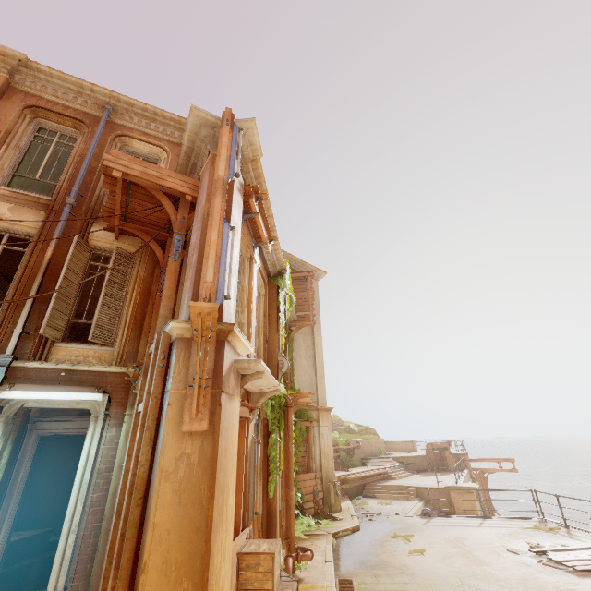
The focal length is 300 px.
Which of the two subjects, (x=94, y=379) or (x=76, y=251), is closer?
(x=94, y=379)

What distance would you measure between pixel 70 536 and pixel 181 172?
769 centimetres

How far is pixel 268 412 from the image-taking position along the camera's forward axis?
27.5ft

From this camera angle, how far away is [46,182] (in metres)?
8.15

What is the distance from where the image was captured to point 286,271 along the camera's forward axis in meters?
10.9

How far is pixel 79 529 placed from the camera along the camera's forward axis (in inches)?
277

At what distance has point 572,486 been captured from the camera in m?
66.2

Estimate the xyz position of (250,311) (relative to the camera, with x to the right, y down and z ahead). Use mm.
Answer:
(-1176, 424, 7758)

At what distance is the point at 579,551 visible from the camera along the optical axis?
27.3ft

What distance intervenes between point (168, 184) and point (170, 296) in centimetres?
248

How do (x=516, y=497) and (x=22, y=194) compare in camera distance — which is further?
(x=516, y=497)

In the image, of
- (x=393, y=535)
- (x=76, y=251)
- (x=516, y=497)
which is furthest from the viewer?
(x=516, y=497)

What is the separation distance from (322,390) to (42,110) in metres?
15.7

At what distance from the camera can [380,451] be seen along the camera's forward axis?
25922 mm

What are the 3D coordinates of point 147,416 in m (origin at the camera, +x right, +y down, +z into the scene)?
(-1.92, 1.57, 3.83)

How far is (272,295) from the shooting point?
34.9 feet

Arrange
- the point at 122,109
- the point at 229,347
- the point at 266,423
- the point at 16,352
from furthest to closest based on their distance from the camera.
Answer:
the point at 122,109
the point at 266,423
the point at 16,352
the point at 229,347

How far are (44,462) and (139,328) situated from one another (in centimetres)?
885

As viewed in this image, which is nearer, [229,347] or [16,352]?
[229,347]

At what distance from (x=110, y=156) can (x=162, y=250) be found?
2.70 metres

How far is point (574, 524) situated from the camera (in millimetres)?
38906

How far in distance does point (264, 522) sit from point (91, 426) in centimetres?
488

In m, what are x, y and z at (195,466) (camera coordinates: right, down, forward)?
(-1.22, 2.09, 3.60)
